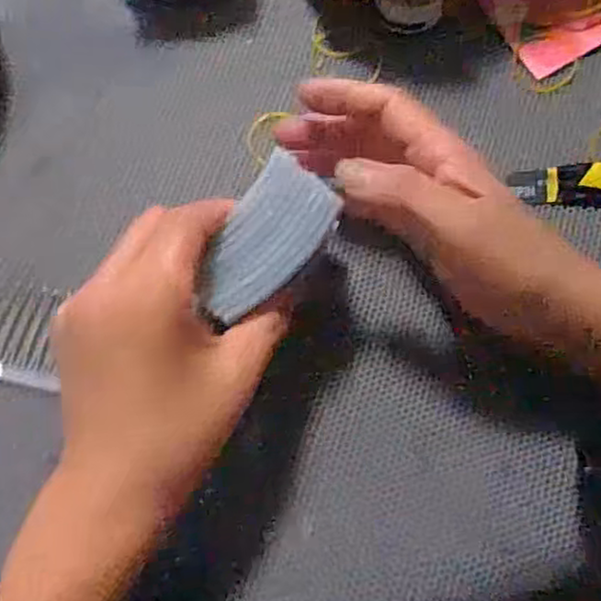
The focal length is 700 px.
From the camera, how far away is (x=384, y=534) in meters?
0.34

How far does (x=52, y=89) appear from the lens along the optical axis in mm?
380

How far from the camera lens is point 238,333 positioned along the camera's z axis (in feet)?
0.90

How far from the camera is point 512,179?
360 mm

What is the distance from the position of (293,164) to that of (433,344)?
4.52 inches

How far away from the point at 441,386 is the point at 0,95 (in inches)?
10.73

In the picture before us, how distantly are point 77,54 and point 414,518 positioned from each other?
29.8 centimetres

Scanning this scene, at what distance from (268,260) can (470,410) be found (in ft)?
0.42

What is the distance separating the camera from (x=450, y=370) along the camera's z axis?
1.093 feet

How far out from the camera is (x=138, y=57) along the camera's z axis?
383 millimetres

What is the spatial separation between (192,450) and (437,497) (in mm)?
138

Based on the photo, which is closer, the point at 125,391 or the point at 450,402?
the point at 125,391

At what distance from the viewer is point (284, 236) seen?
0.913 ft

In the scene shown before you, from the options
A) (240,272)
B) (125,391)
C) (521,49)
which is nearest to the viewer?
(125,391)

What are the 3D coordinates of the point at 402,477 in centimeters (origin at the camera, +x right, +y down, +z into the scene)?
(5.0, 8.6, 34.3)

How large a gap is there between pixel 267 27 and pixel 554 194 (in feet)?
0.59

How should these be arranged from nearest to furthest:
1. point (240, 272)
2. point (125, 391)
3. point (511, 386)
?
point (125, 391)
point (240, 272)
point (511, 386)

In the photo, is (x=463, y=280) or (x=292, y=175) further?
(x=463, y=280)

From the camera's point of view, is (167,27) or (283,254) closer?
(283,254)

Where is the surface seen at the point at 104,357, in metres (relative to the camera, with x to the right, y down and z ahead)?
(-0.066, 0.019, 0.245)

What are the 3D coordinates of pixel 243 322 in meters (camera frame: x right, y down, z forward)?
(-0.022, 0.008, 0.279)

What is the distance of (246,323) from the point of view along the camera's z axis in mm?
278

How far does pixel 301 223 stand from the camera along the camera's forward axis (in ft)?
0.92
